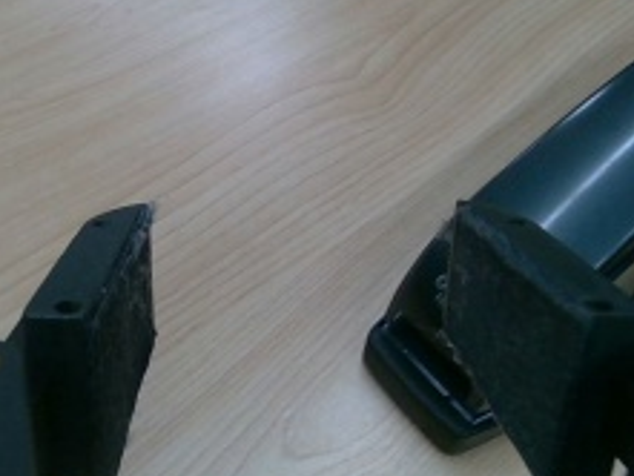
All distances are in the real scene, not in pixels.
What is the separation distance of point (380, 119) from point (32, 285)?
17.4 cm

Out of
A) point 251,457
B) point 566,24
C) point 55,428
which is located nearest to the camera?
point 55,428

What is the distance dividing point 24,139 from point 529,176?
23.7cm

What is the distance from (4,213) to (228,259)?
4.27 inches

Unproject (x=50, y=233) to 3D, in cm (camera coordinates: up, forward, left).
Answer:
(0.2, 26.0, 11.7)

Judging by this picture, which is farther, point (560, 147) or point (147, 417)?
point (147, 417)

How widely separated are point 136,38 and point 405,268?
20.9cm

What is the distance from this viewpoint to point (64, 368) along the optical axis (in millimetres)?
70

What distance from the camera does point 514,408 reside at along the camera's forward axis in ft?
0.288

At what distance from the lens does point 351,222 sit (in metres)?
0.263

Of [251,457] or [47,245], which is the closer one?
[251,457]

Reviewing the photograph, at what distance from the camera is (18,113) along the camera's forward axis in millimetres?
308

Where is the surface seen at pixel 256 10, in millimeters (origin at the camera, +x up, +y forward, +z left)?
(133, 357, 36)

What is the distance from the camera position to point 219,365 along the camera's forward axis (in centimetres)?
22.4

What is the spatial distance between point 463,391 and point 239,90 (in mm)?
188

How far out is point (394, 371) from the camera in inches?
8.15

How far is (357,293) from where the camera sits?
0.794 feet

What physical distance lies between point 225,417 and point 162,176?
11.9 cm

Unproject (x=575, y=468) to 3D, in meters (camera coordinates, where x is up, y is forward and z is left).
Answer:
(-0.028, 0.080, -0.030)

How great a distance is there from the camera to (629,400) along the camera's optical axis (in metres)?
0.076

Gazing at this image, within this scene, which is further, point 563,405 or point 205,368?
point 205,368

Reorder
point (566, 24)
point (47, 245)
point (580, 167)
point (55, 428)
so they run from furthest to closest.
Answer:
point (566, 24) > point (47, 245) > point (580, 167) > point (55, 428)

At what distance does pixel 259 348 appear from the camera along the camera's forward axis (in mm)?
228
